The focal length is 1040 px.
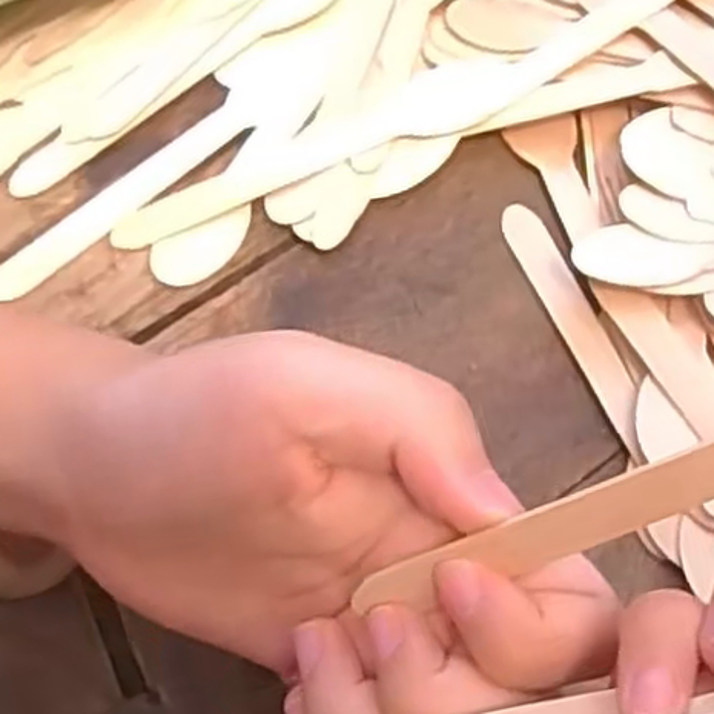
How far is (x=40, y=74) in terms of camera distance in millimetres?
437

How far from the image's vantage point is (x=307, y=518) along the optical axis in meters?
0.210

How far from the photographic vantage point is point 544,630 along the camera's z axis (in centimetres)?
18.3

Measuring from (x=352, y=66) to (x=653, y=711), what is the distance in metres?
0.314

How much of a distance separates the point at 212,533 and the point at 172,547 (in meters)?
0.010

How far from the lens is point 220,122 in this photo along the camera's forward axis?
0.423 m

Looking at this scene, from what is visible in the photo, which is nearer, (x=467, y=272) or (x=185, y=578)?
(x=185, y=578)

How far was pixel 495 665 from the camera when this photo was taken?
0.188m

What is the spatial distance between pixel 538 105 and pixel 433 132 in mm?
40

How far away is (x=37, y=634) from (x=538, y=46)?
1.745 ft

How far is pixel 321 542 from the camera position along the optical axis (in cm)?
21.3

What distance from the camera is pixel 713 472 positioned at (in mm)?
171

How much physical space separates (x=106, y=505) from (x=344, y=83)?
0.245 meters

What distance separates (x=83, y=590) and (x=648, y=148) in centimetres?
52.0

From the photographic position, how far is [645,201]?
1.199 feet

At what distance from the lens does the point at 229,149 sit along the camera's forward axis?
1.372ft

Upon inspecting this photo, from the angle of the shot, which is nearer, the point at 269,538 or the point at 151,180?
the point at 269,538

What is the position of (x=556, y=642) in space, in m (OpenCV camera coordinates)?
(0.037, 0.052, 0.184)

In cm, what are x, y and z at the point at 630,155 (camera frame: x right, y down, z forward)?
(9.9, -7.1, 37.9)

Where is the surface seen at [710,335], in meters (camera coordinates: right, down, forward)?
(0.119, -0.007, 0.346)
